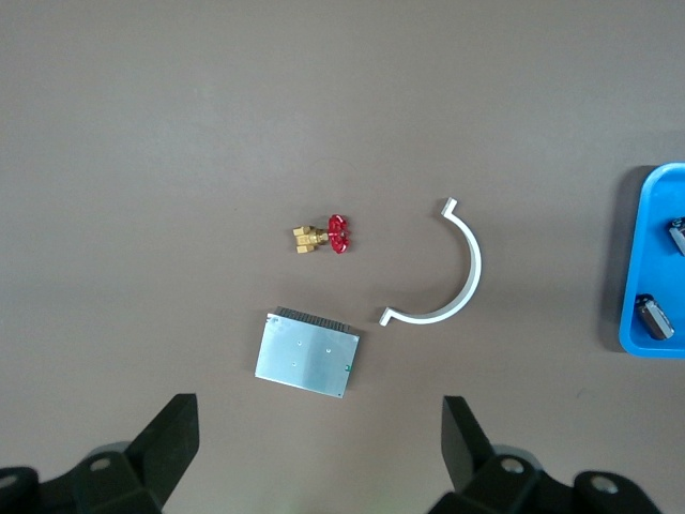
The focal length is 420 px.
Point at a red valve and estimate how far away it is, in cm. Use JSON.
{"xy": [338, 238], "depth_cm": 54.3}
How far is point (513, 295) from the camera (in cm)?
59.0
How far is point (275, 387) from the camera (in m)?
0.631
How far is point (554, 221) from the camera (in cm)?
56.8
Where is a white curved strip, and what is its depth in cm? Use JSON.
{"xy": [455, 305], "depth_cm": 57.1}
